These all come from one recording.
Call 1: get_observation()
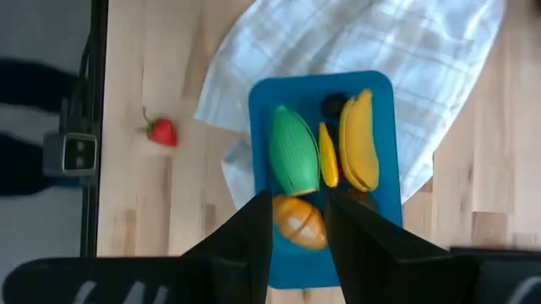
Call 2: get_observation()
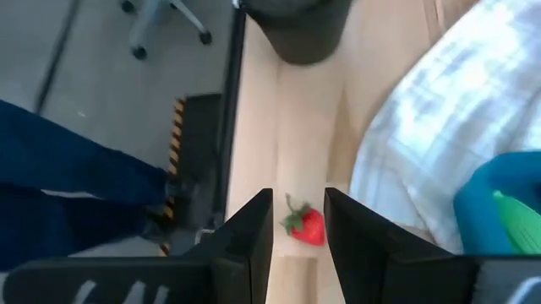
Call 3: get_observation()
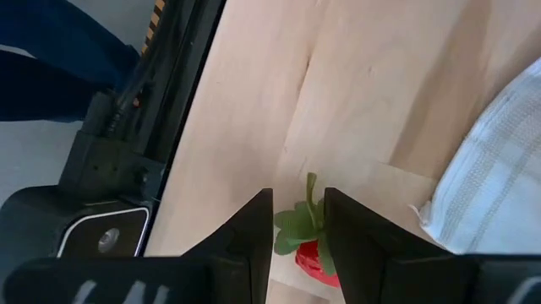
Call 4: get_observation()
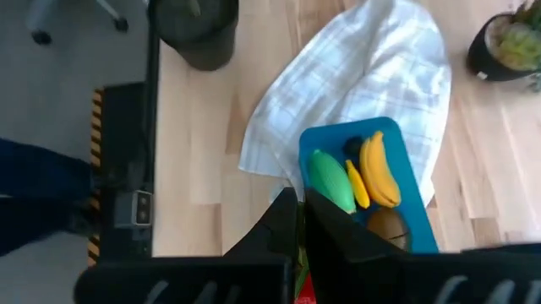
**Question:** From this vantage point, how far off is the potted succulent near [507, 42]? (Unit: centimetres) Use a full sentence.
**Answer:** In camera coordinates, the potted succulent near [507, 42] has a depth of 38.1 centimetres.

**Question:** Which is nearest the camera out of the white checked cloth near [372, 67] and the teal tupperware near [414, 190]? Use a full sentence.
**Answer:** Weighing the white checked cloth near [372, 67] against the teal tupperware near [414, 190] for camera distance, the nearer is the teal tupperware.

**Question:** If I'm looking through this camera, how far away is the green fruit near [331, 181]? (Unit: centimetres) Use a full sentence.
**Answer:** The green fruit near [331, 181] sits 33.6 centimetres from the camera.

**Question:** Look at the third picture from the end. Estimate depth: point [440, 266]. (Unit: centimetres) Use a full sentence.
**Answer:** Point [440, 266] lies at roughly 4.2 centimetres from the camera.

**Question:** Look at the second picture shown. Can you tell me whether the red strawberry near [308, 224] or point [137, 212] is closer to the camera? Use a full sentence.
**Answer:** Of the two, the red strawberry near [308, 224] and point [137, 212], the one nearest the camera is the red strawberry near [308, 224].

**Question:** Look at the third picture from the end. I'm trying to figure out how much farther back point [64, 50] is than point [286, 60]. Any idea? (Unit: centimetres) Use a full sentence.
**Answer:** The difference in camera distance, point [64, 50] minus point [286, 60], is 133.5 centimetres.

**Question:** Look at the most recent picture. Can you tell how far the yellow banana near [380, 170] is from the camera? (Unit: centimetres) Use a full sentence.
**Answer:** Measured from the camera, the yellow banana near [380, 170] is 35.2 centimetres away.

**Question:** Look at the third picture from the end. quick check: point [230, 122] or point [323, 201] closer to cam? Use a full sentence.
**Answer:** Comparing point [230, 122] and point [323, 201], the smaller distance from the camera belongs to point [323, 201].

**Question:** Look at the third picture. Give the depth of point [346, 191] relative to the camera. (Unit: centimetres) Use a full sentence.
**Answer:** Looking through the camera, point [346, 191] is about 13.1 centimetres away.

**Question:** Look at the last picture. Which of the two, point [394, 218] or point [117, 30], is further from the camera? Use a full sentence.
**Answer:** Of point [394, 218] and point [117, 30], the more distant from the viewpoint is point [117, 30].

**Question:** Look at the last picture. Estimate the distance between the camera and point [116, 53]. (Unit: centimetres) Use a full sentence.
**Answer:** The depth at point [116, 53] is 136.4 centimetres.

